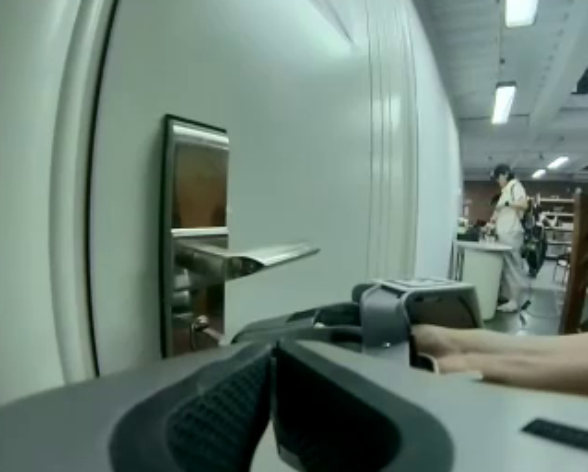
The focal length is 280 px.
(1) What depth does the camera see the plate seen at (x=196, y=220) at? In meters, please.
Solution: approximately 0.246 meters
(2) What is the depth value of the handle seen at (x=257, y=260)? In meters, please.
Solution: approximately 0.236 meters
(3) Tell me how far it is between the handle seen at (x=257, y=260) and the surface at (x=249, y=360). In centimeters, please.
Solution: approximately 14.3 centimeters
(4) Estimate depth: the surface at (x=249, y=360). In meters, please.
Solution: approximately 0.095 meters
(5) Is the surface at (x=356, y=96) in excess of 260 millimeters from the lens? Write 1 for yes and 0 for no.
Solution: 1
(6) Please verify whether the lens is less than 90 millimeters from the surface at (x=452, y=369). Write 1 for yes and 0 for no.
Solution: 0
